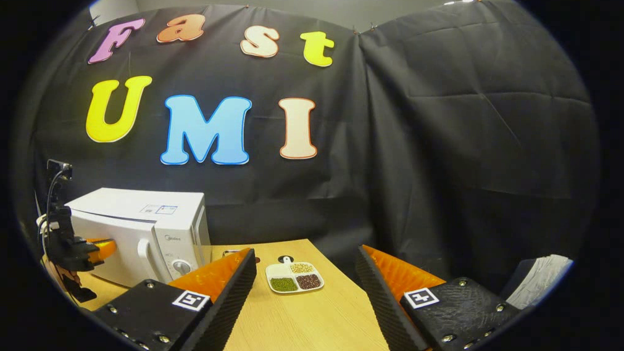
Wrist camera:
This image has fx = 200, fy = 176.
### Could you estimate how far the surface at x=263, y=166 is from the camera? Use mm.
about 751 millimeters

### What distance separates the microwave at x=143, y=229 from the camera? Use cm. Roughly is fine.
about 27 centimeters

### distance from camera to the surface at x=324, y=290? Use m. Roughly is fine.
about 0.44 meters

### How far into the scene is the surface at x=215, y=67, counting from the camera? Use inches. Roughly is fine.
about 25 inches

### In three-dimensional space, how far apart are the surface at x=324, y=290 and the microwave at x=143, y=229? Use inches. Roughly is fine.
about 18 inches

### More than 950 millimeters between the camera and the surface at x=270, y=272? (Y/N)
N

